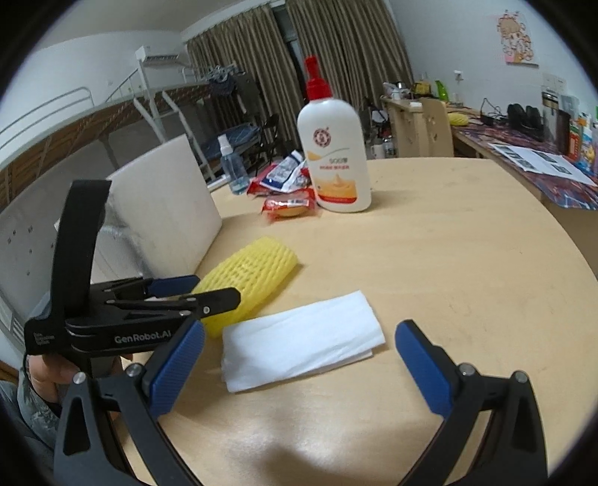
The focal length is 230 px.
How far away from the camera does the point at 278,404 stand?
132mm

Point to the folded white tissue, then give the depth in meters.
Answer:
[302,342], 0.151 meters

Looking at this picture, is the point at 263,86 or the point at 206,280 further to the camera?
the point at 263,86

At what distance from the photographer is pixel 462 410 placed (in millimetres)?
44

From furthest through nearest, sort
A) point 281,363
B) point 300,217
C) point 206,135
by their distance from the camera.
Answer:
point 206,135, point 300,217, point 281,363

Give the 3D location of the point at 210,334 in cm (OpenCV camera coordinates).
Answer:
(-7.8, 7.0, 18.3)

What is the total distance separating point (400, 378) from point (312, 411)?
62 mm

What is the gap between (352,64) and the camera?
7.813 ft

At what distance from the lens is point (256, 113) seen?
304.0cm

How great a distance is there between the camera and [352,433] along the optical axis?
4.17 inches

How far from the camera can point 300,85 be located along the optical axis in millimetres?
2808

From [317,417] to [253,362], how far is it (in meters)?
0.06

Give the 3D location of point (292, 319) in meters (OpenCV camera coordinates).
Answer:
(-0.005, 0.049, 0.168)

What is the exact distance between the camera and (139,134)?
6.984 ft

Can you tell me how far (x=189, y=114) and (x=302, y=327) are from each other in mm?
4054

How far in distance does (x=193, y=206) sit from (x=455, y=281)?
0.31 m

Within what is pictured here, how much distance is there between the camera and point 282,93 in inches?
114.58

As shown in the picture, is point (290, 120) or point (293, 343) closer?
point (293, 343)
